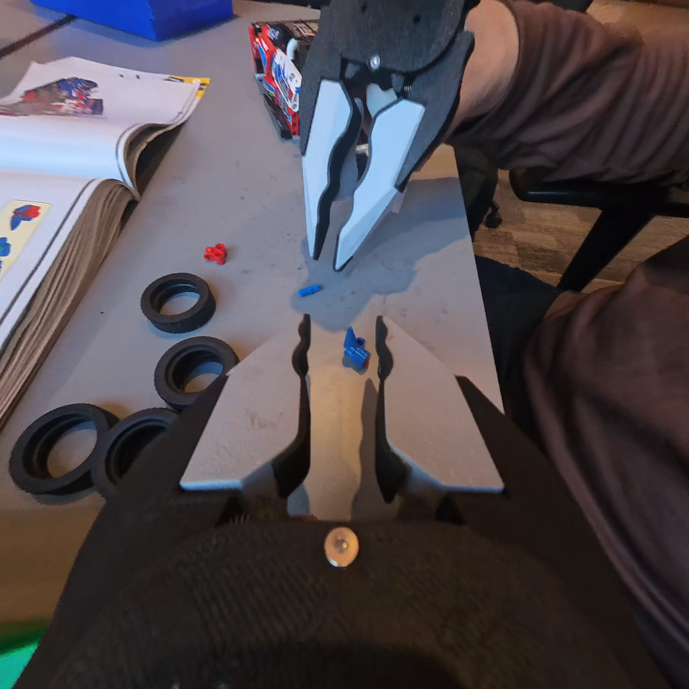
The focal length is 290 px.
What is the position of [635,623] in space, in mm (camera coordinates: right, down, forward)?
(174, 167, 173)

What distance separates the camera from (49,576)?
0.415 feet

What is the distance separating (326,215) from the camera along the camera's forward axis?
8.03 inches

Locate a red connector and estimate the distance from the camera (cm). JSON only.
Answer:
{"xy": [215, 254], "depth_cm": 22.2}

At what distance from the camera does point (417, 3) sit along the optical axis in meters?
0.142

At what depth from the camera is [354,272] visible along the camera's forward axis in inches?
9.10

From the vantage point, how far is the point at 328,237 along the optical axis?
0.823 feet

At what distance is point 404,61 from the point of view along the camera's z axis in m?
0.150

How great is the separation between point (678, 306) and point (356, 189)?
21.9 cm

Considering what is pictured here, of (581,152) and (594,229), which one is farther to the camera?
(594,229)

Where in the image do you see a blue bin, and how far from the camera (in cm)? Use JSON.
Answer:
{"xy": [149, 15], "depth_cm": 40.5}

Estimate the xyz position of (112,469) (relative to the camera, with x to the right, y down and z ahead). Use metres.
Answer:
(-0.106, 0.057, 0.132)

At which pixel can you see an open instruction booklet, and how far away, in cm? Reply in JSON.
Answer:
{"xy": [74, 149], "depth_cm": 23.1}

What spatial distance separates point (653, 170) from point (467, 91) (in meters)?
0.244

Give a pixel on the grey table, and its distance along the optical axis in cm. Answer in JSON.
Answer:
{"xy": [231, 209], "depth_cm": 25.9}

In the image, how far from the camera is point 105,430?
145 millimetres

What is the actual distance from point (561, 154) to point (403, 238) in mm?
164

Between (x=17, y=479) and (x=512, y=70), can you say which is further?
(x=512, y=70)

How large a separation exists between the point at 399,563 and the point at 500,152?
33.4 cm

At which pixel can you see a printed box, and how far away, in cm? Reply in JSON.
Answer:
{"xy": [279, 78], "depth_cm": 32.0}

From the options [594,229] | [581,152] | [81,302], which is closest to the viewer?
[81,302]

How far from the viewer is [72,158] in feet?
0.761
